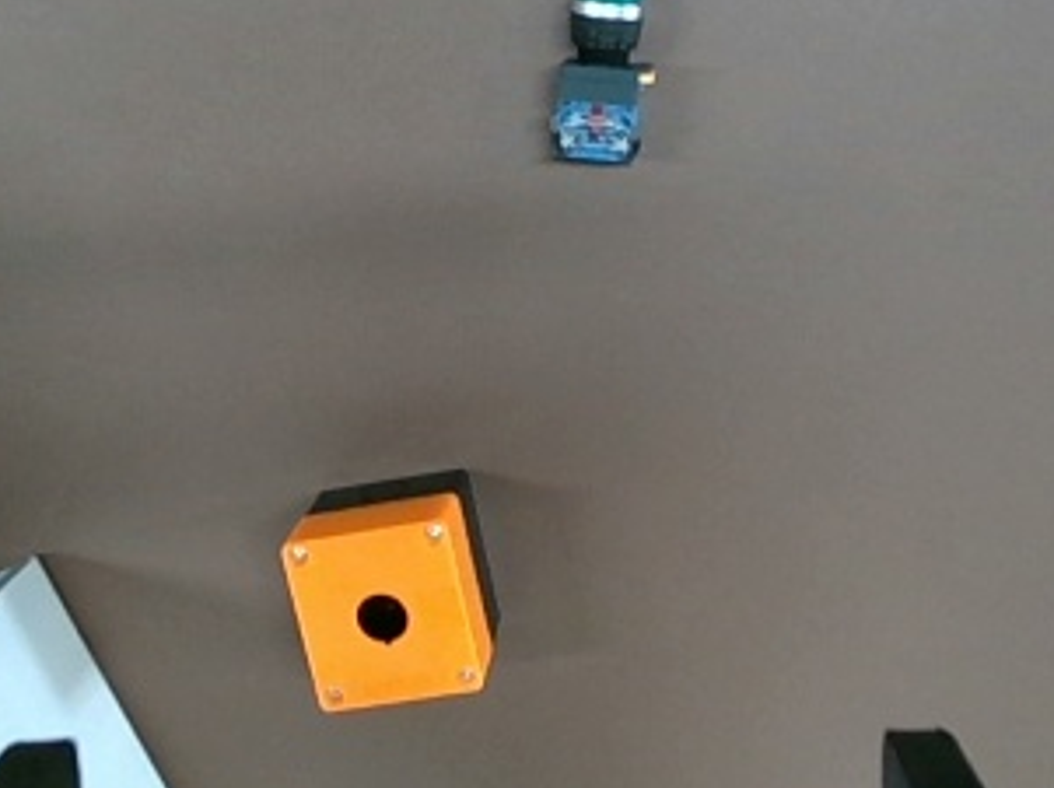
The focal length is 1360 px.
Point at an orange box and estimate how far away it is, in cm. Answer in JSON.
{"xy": [383, 558], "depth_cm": 55.8}
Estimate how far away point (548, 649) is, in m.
0.627
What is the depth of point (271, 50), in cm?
58.3
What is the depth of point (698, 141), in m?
0.577
